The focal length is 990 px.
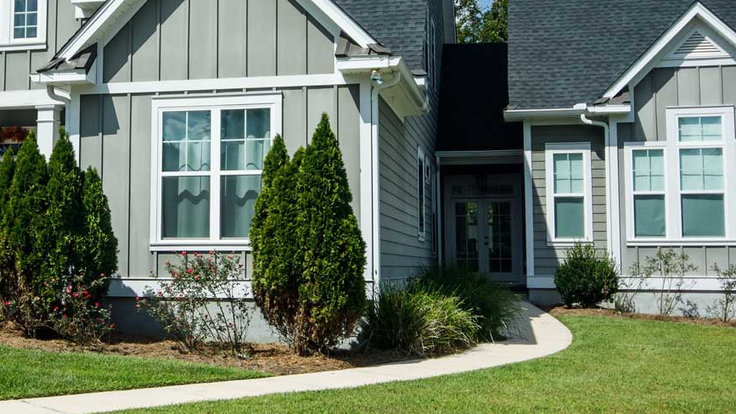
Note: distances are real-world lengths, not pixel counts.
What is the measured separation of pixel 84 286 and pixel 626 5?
14332 mm

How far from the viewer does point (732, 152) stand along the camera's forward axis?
18346 millimetres

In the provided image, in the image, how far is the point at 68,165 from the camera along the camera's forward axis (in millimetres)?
11927

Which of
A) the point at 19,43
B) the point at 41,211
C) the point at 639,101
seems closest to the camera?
the point at 41,211

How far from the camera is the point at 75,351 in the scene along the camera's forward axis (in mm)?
11021

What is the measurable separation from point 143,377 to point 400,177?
21.0ft

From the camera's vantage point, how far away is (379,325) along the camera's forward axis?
40.5 ft

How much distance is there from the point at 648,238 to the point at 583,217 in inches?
48.0

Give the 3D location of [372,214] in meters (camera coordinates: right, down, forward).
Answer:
(0.03, 0.08, 12.50)

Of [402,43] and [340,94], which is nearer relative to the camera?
[340,94]

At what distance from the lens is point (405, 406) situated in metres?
8.45

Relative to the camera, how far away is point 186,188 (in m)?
12.8

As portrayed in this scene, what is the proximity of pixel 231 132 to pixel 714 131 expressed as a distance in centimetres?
981

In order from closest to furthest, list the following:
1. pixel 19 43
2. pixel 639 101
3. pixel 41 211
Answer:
pixel 41 211 < pixel 19 43 < pixel 639 101

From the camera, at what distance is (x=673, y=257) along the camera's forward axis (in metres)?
18.3

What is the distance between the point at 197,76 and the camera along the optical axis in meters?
12.8

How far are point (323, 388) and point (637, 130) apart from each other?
11237 mm

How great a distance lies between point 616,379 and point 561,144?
9.52m

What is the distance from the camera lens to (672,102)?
18.7m

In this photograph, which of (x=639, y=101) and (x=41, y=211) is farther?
(x=639, y=101)

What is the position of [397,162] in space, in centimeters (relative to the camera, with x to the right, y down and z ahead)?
(41, -67, 1481)

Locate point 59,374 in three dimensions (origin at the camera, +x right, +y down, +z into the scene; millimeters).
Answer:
(-3015, 1641, 9458)

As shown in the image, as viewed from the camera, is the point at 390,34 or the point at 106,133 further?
the point at 390,34
